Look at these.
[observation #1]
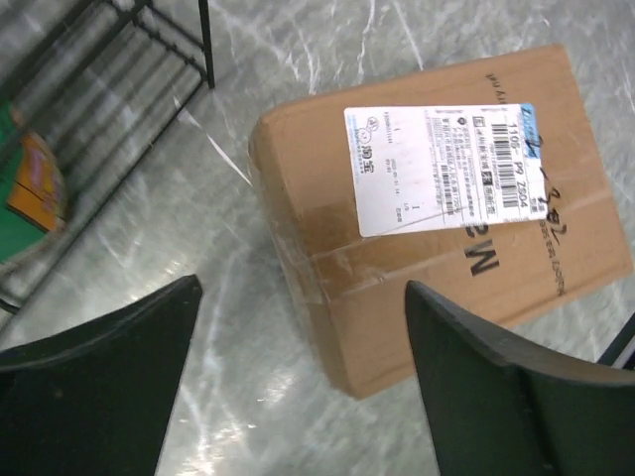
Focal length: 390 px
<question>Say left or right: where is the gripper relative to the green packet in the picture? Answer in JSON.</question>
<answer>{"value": "right"}</answer>
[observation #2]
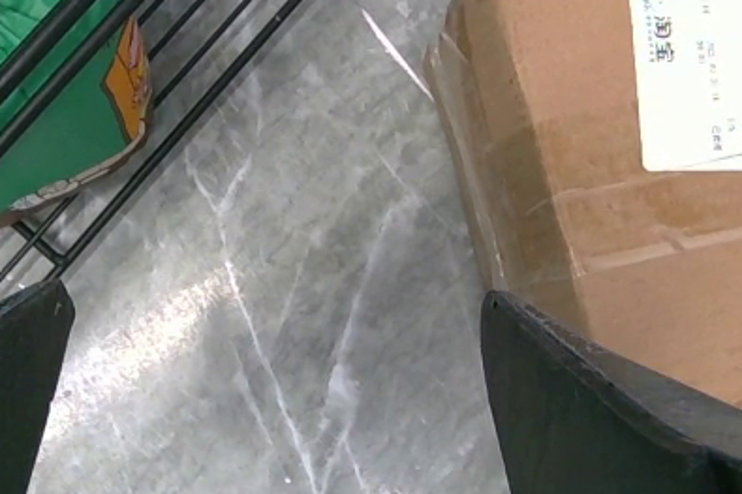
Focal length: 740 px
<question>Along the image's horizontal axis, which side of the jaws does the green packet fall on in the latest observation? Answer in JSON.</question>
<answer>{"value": "left"}</answer>
